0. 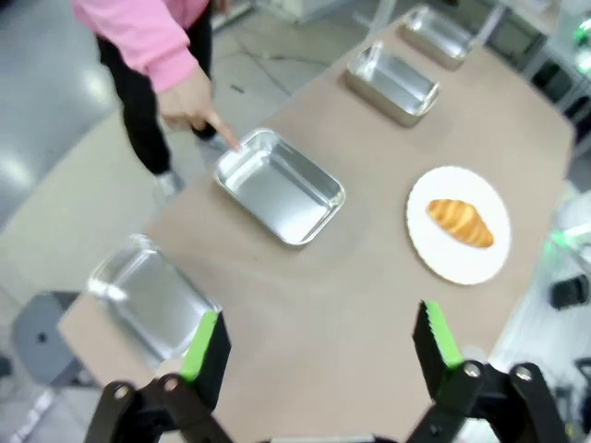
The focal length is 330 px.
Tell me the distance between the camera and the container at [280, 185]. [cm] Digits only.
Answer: 56.1
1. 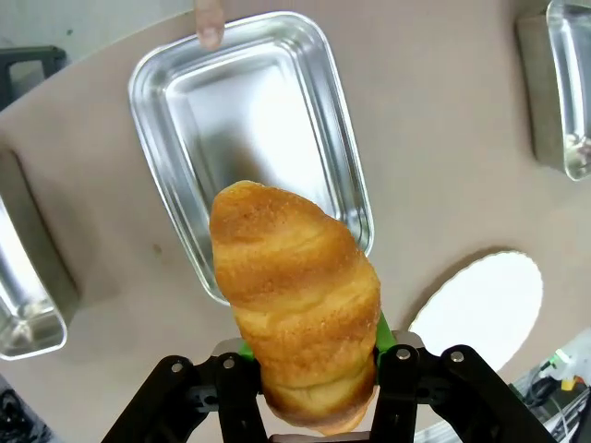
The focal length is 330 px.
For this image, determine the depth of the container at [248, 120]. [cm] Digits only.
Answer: 24.5
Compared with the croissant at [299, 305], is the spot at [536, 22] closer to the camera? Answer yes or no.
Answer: No
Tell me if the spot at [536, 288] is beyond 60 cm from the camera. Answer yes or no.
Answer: No
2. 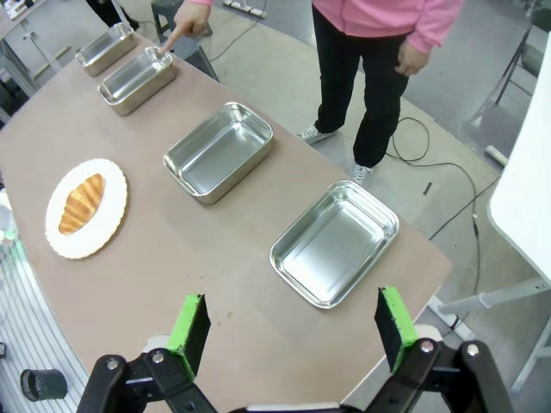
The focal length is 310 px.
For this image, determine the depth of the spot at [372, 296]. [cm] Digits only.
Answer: 46.2
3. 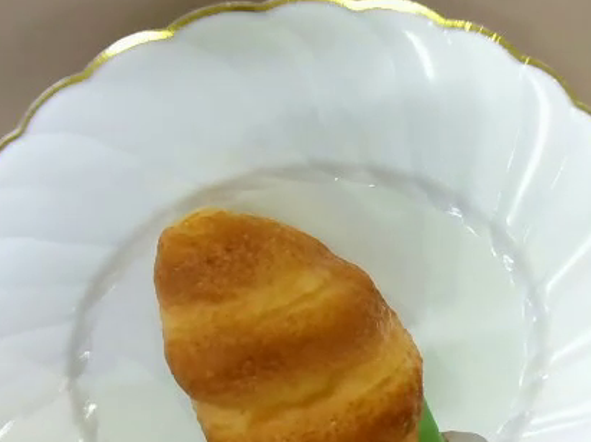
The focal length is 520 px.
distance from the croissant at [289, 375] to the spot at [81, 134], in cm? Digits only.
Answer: 6.9
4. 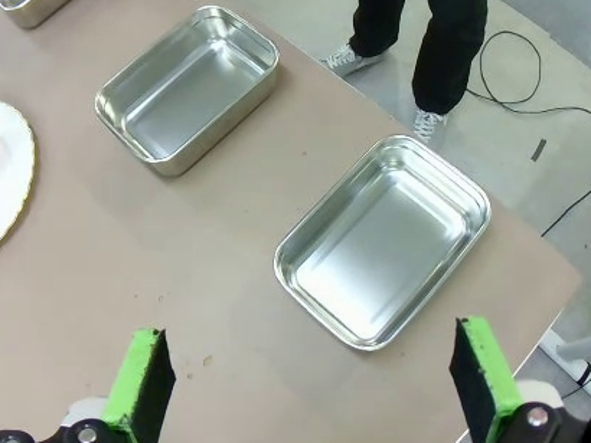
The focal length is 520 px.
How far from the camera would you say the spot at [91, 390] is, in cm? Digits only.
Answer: 47.1
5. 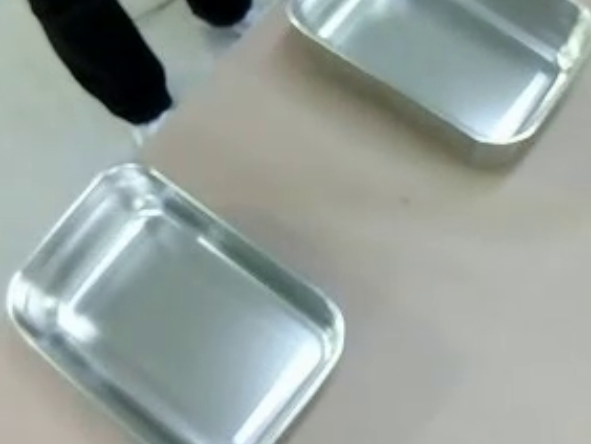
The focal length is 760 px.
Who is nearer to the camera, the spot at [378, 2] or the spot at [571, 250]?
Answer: spot at [571, 250]
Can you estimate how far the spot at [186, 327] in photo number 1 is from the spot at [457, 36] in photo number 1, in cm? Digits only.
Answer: 37.2
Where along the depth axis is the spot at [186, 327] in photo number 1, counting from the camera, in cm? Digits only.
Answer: 30.1
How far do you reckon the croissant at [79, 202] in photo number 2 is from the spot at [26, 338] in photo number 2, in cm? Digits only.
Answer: 49.2
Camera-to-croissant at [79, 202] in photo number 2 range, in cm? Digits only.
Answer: 52.7
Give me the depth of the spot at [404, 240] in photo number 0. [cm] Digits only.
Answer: 55.1
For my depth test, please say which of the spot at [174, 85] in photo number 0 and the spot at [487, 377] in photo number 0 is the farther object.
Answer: spot at [174, 85] in photo number 0
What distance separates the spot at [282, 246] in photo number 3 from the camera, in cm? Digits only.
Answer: 10.4
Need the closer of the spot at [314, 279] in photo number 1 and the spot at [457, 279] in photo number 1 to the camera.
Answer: spot at [314, 279] in photo number 1
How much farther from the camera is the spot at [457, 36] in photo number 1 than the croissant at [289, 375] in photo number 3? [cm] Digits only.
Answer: 14.5
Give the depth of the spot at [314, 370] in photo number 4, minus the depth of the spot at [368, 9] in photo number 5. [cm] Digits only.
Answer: -7.2
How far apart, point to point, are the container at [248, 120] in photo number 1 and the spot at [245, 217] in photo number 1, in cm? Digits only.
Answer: 16.6
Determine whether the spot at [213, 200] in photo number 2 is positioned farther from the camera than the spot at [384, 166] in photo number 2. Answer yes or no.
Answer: No
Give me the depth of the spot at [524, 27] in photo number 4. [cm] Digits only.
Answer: 165.4
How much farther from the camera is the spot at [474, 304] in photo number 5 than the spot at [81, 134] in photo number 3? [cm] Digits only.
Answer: 35.0
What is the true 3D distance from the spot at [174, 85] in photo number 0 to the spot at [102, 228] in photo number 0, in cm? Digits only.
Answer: 123.5
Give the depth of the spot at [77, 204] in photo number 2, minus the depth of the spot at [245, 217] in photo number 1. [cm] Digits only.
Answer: 42.8
